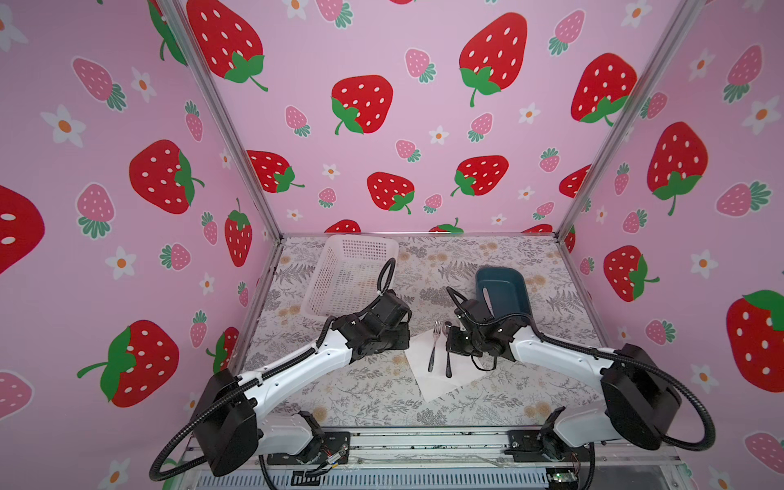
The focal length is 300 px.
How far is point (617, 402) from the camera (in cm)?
43.9
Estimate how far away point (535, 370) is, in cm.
88.6
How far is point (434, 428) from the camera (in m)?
0.78
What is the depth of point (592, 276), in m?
1.10
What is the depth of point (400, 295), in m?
1.05
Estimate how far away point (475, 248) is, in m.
1.21
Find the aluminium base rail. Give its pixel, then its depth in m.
(380, 458), 0.745 m
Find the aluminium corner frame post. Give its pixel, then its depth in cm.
(274, 213), 119.4 cm
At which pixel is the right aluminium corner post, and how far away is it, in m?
(602, 177), 1.036 m
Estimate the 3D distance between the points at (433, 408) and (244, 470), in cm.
48.9
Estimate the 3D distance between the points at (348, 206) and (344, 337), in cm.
74.1
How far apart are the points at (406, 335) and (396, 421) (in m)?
0.26
